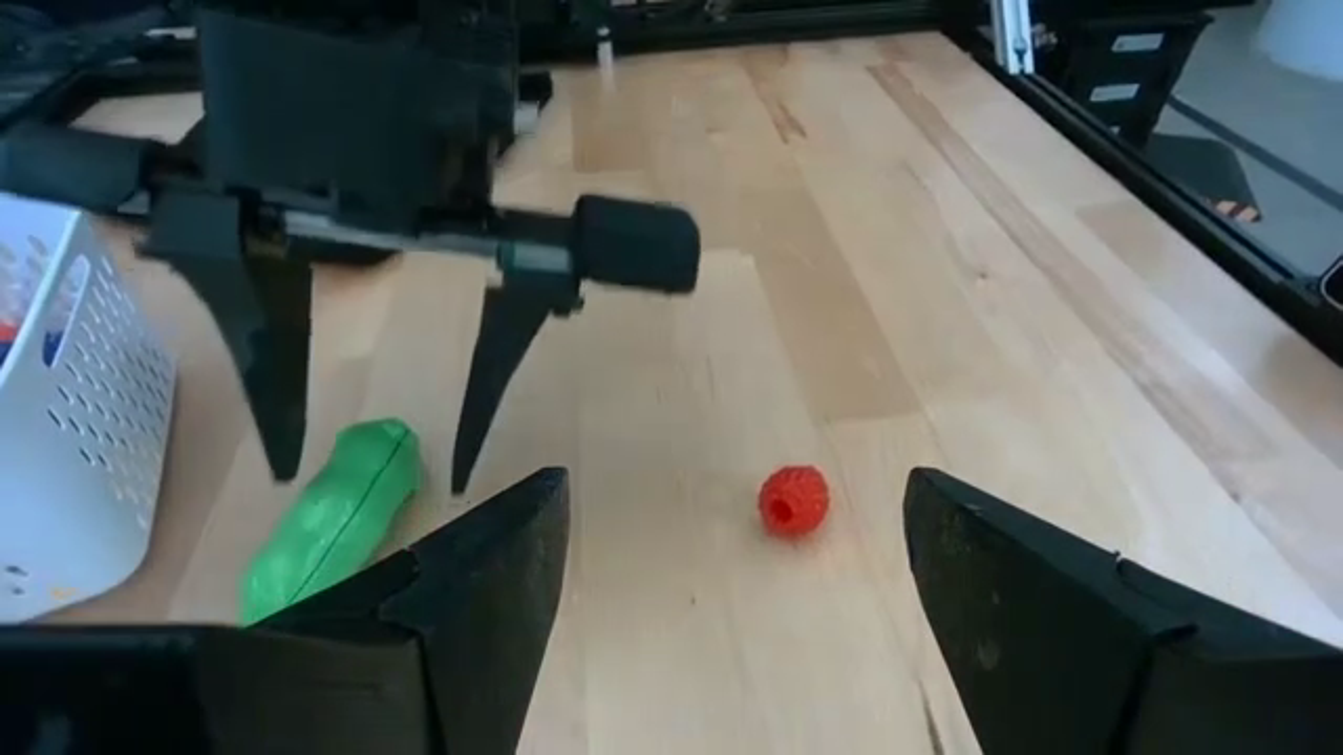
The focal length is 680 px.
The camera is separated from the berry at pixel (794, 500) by 0.230 meters.
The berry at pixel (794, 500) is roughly 0.024 meters across.
